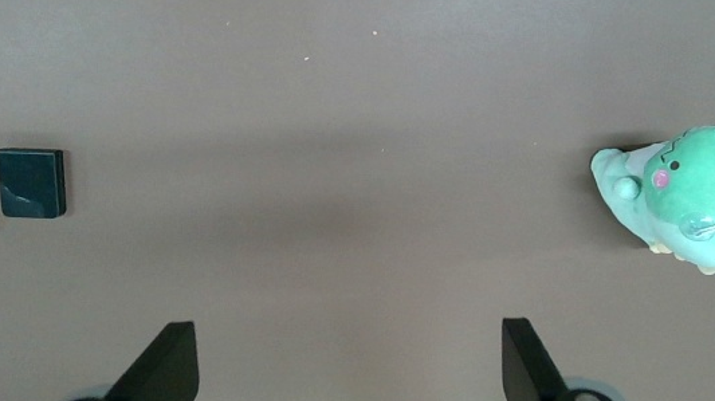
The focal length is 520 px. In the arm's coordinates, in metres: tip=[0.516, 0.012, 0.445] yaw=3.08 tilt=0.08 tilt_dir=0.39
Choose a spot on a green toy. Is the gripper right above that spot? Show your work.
Green toy: pixel (698, 195)
Going straight down, the gripper lands at: (397, 134)
Offset right in the picture ≈ 0.258 m
Offset up in the picture ≈ -0.029 m
Picture right, in the arm's axes = (cos(yaw), sin(yaw)) = (cos(3.08), sin(3.08)) = (-0.998, 0.062)
Picture up, in the arm's axes = (-sin(yaw), cos(yaw)) = (-0.062, -0.998)
Move = offset right * picture right + offset up * picture up = 0.258 * (-0.998, 0.062) + (-0.029) * (-0.062, -0.998) = (-0.256, 0.045) m
New position = tip + move = (0.516, 0.012) + (-0.256, 0.045) = (0.260, 0.057) m
Distance to move = sqrt((-0.256)^2 + 0.045^2) = 0.260 m
Lined up (within 0.02 m)? 0.260 >= 0.02, so no
